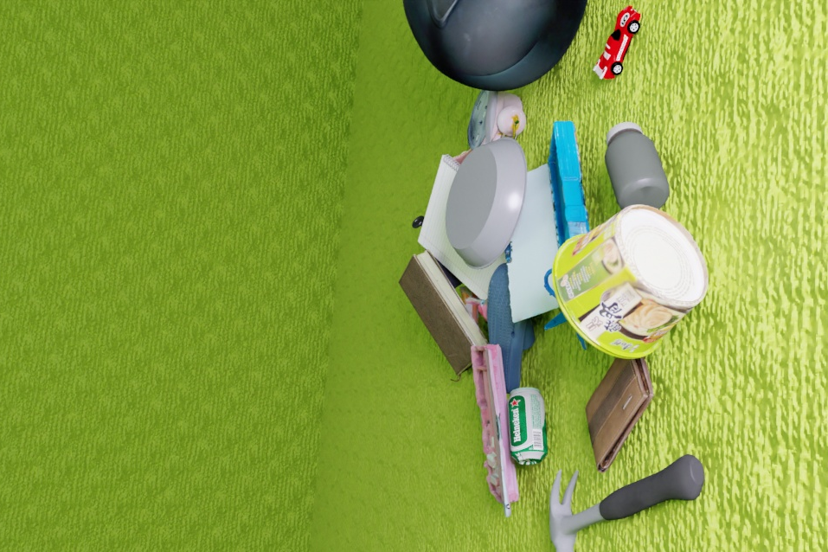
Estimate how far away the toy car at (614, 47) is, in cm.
101.5
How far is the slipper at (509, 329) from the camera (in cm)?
119.8
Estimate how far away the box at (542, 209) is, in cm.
109.0
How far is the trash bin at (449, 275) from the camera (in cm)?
147.4
